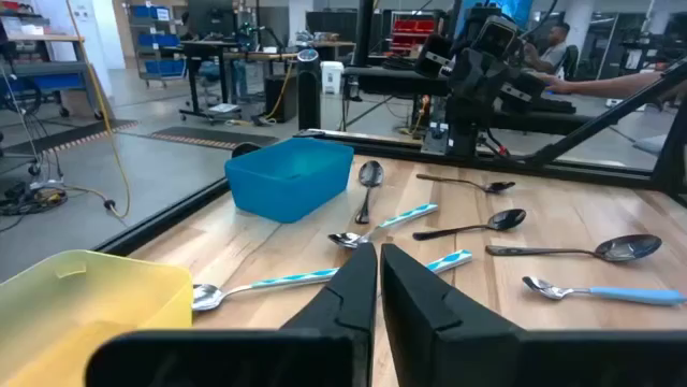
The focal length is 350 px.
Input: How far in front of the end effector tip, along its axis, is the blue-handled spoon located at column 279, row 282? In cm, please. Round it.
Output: 20 centimeters
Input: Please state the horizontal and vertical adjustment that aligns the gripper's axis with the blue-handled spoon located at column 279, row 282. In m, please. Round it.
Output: left: 0.08 meters; down: 0.14 meters
